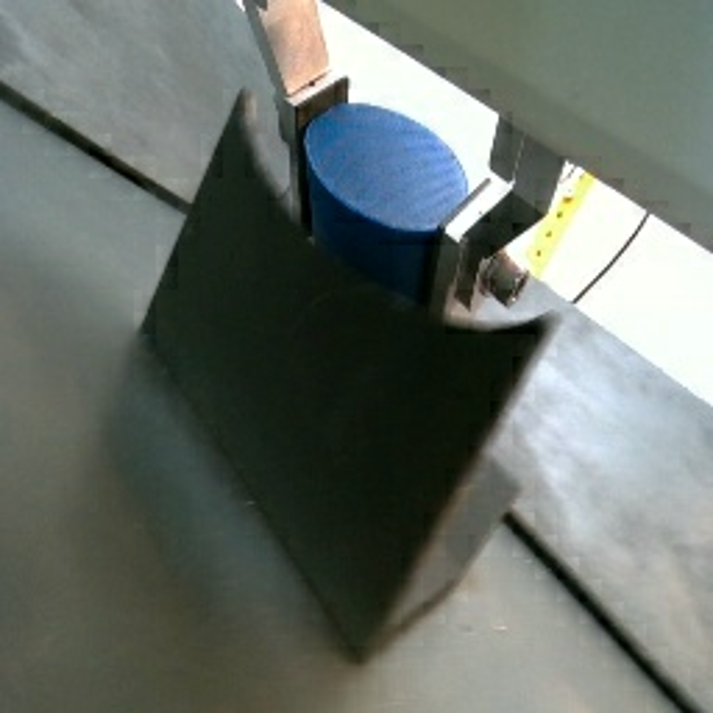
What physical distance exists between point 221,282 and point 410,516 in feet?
0.28

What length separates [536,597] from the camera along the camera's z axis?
225 mm

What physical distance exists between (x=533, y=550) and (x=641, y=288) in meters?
0.32

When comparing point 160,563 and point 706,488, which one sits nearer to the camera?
point 160,563

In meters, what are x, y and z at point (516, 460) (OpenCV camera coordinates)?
(0.124, 0.056, 0.321)

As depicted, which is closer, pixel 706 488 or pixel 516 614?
pixel 516 614

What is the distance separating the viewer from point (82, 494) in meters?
0.09

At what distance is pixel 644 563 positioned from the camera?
28.2 cm

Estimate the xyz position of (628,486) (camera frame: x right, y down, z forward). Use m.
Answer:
(0.202, 0.069, 0.312)

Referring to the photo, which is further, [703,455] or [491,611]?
[703,455]

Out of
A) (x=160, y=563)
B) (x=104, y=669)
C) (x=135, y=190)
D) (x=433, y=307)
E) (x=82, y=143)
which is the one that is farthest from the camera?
(x=135, y=190)

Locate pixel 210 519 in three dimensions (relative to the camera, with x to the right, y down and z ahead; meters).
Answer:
(-0.034, 0.030, 0.108)

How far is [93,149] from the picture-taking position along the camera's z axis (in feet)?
1.04

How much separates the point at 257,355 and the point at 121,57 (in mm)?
311

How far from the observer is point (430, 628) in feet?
0.44

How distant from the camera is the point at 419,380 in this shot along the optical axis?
4.14 inches

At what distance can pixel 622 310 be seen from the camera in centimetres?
48.4

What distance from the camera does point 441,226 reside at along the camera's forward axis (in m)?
0.10

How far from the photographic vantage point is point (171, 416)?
5.16 inches

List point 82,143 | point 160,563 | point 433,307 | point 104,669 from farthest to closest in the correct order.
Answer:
point 82,143 > point 433,307 > point 160,563 > point 104,669

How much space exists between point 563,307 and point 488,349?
0.37 metres

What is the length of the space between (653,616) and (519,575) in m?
0.10

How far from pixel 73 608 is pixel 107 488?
2.6cm
